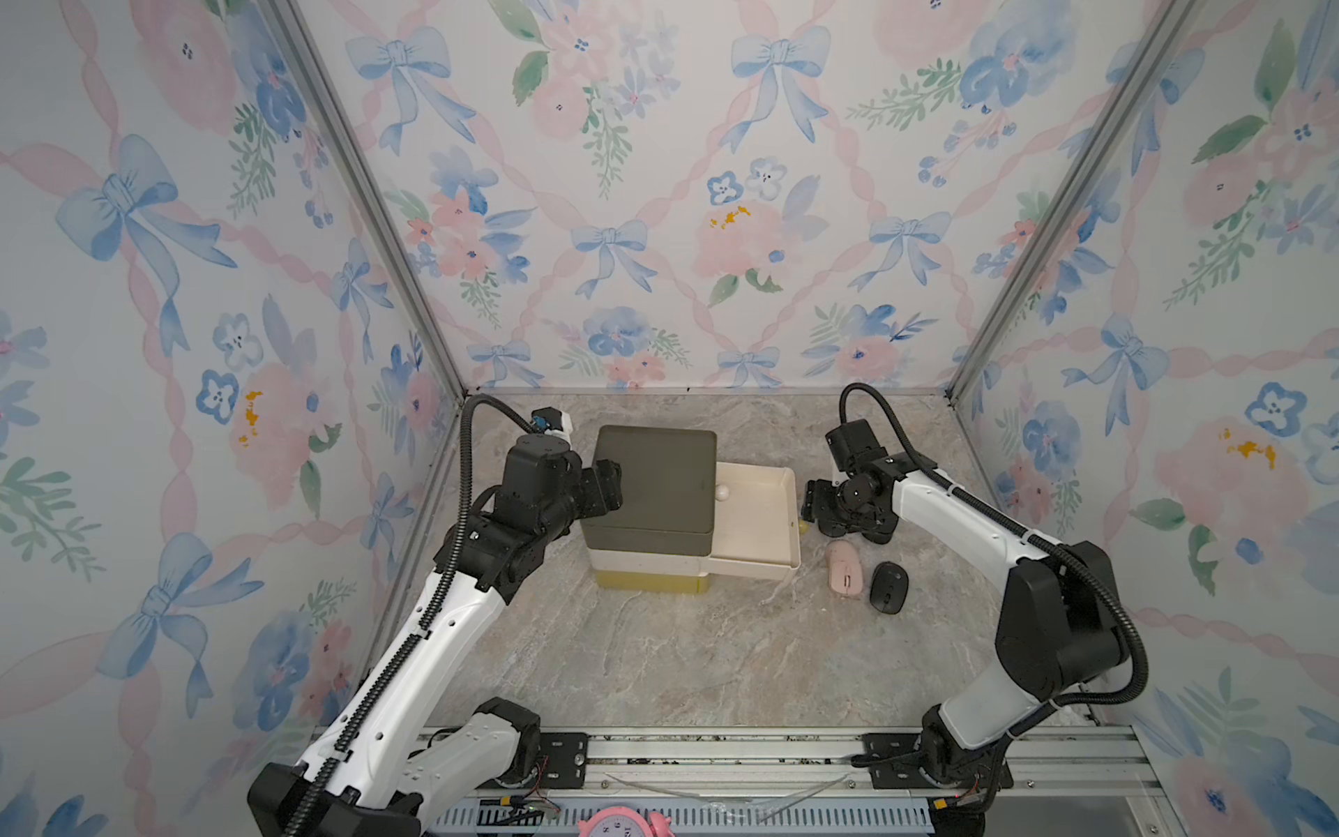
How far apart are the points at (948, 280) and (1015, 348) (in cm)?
20.0
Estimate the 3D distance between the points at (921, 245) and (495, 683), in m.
1.08
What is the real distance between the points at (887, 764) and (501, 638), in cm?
62.7
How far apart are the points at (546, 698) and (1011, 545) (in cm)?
68.5
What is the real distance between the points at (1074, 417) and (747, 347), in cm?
62.7
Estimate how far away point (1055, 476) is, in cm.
94.7
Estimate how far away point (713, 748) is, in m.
0.78
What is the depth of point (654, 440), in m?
0.87
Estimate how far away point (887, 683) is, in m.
0.83
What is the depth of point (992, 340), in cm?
111.4
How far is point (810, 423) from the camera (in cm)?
117.9
